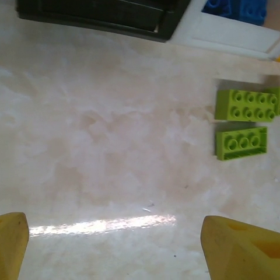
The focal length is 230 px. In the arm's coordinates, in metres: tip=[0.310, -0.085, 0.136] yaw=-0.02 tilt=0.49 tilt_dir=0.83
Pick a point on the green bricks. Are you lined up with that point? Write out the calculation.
Green bricks: pixel (245, 105)
Where the gripper would land: (70, 168)
Gap right in the picture ≈ 0.178 m
Gap up in the picture ≈ 0.060 m
Picture right, in the arm's axes = (cos(yaw), sin(yaw)) = (cos(-0.02), sin(-0.02)) = (1.000, -0.020)
Picture up, in the arm's axes = (-sin(yaw), cos(yaw)) = (0.020, 1.000)
Move = gap right * picture right + gap up * picture up = 0.178 * (1.000, -0.020) + 0.060 * (0.020, 1.000) = (0.179, 0.056) m
Target = tip + move = (0.310, -0.085) + (0.179, 0.056) = (0.489, -0.029) m
Length of the move = sqrt(0.179^2 + 0.056^2) = 0.188 m
Lined up (within 0.02 m)? 0.188 >= 0.02, so no
